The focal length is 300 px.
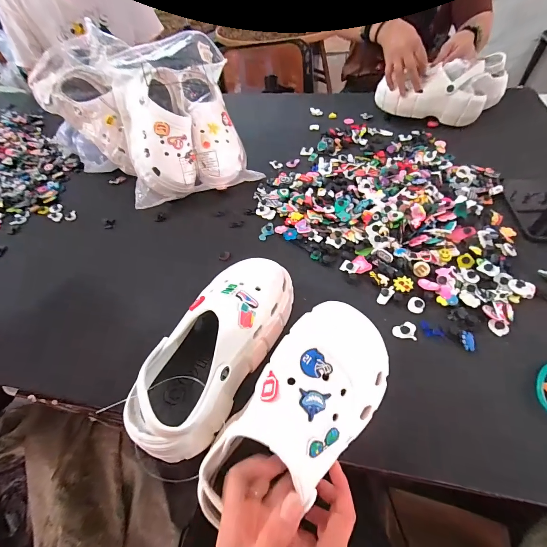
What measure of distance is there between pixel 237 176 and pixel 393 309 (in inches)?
16.28

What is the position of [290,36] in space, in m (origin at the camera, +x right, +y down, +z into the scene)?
(0.134, -1.873, 2.328)

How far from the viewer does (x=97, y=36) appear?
0.598m

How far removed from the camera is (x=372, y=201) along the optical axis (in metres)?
0.540

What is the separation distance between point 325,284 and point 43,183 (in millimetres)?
703

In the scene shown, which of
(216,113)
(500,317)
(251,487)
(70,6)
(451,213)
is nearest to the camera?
(251,487)

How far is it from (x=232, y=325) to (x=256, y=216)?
12.27 inches

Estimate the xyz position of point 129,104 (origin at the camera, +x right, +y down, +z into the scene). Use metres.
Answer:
(-0.278, -0.325, 0.569)

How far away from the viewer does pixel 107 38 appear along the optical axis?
0.600m

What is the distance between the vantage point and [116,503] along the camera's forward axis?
65.9 cm

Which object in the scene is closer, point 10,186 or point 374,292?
point 374,292

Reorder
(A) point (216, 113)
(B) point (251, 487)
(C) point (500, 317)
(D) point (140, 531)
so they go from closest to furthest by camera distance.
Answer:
1. (B) point (251, 487)
2. (C) point (500, 317)
3. (A) point (216, 113)
4. (D) point (140, 531)

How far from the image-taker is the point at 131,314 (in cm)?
81.3

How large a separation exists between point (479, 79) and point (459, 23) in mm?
484

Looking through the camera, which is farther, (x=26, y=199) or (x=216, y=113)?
(x=26, y=199)

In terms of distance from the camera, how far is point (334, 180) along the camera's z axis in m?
0.607

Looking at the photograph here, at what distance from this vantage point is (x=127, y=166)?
651 millimetres

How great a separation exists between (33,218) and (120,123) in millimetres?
277

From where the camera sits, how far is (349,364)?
27.0 cm

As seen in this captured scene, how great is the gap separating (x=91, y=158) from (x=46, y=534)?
2.604ft

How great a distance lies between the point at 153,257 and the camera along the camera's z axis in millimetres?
867

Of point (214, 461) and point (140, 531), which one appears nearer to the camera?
point (214, 461)

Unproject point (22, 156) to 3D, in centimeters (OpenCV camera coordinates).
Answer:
(-65.0, -30.3, 76.5)
